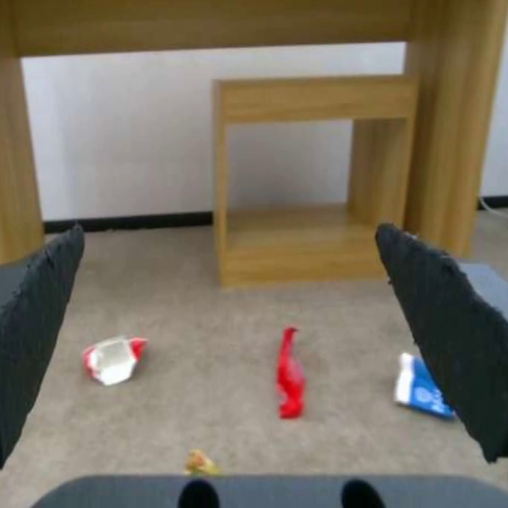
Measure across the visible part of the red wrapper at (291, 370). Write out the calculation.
Actual span: about 19.7 cm
Edge pixels: (291, 327), (291, 418)
Span in pixels = 418 - 327 = 91 px
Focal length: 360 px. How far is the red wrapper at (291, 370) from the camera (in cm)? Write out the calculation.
Depth = focal length * actual span / span in pixels = 360 * 19.7 / 91 = 77.9 cm
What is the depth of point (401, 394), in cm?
71.6
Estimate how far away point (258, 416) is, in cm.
71.5
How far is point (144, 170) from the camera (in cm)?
152.0
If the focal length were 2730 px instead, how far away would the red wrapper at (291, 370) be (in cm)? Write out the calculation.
Depth = focal length * actual span / span in pixels = 2730 * 19.7 / 91 = 591.0 cm
